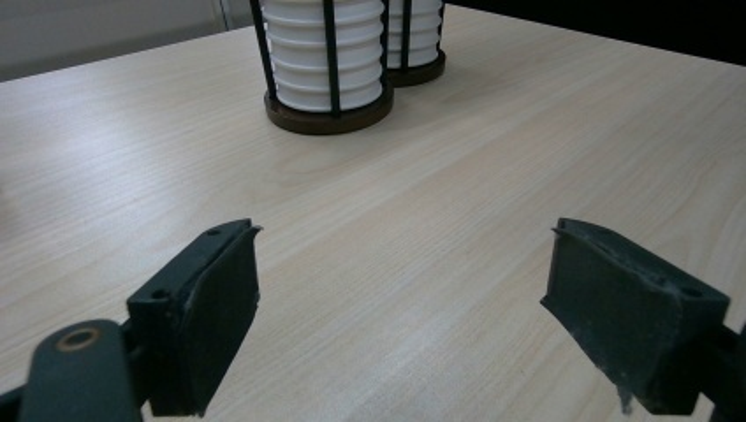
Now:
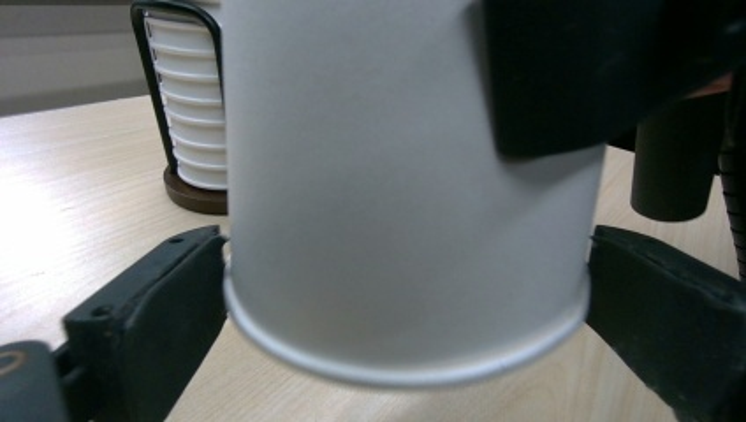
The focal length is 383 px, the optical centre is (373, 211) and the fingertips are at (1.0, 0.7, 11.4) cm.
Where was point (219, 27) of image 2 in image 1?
out of view
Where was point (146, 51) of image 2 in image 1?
out of view
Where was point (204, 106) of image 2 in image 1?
[308, 27]
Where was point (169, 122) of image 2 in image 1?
[270, 46]
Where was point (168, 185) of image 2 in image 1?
[269, 109]
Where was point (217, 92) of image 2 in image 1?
[320, 12]
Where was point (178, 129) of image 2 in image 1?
[278, 52]
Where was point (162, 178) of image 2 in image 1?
[263, 103]
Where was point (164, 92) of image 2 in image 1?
[266, 16]
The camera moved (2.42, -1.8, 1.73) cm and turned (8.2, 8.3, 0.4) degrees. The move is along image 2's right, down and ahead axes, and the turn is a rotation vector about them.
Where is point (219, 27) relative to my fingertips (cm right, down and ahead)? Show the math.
Same point in image 1: out of view, so can't triangulate
Depth by eye ≈ 21.0 cm
Right of the camera = (x − centre x) × depth / focal length = (219 − 373) × 21.0 / 383 = -8.4 cm
Down from the camera = (y − centre y) × depth / focal length = (27 − 211) × 21.0 / 383 = -10.1 cm
Offset = (right, down, depth) − fingertips = (-8.4, -10.1, 21.0) − (1.0, 0.7, 11.4) = (-9.4, -10.8, 9.6) cm
Between the fingers? no
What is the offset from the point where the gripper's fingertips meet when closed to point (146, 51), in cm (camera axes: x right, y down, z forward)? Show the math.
Same point in image 1: out of view, so can't triangulate
Depth by eye ≈ 24.0 cm
Right of the camera = (x − centre x) × depth / focal length = (146 − 373) × 24.0 / 383 = -14.2 cm
Down from the camera = (y − centre y) × depth / focal length = (51 − 211) × 24.0 / 383 = -10.0 cm
Offset = (right, down, depth) − fingertips = (-14.2, -10.0, 24.0) − (1.0, 0.7, 11.4) = (-15.2, -10.7, 12.6) cm
Between the fingers? no
